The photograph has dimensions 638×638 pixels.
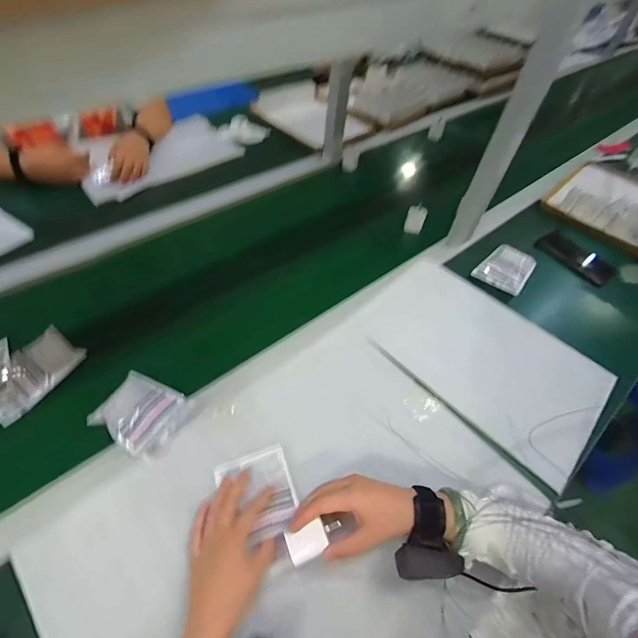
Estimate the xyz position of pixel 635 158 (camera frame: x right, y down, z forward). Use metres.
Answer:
(1.041, -0.526, 1.151)

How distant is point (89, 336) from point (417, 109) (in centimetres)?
124.5

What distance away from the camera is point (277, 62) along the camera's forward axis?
3.467ft

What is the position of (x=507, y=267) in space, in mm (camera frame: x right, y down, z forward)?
(397, -108, 737)

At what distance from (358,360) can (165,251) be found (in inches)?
20.11

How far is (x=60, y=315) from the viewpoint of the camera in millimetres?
676

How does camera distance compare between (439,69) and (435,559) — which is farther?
(439,69)

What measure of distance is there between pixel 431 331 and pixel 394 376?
185mm

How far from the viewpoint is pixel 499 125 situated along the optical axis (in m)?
0.622

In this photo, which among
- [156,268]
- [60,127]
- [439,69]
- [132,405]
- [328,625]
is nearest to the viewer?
[328,625]

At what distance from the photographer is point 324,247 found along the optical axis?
2.720 feet

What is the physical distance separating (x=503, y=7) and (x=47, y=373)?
5.510 feet

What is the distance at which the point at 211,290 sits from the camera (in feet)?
2.739

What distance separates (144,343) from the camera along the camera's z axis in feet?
2.531

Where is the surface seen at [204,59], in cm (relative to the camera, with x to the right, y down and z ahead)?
(-34.0, -77.3, 104.2)

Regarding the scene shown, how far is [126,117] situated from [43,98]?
0.194 meters

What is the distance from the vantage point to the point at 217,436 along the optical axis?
20.10 inches

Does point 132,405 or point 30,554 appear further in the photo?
point 132,405

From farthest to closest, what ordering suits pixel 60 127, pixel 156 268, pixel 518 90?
pixel 60 127
pixel 156 268
pixel 518 90

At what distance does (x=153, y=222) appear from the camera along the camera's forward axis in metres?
0.942

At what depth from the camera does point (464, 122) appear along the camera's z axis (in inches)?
51.10

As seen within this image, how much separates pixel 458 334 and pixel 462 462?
273 mm

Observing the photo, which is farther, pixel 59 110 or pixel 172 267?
pixel 59 110
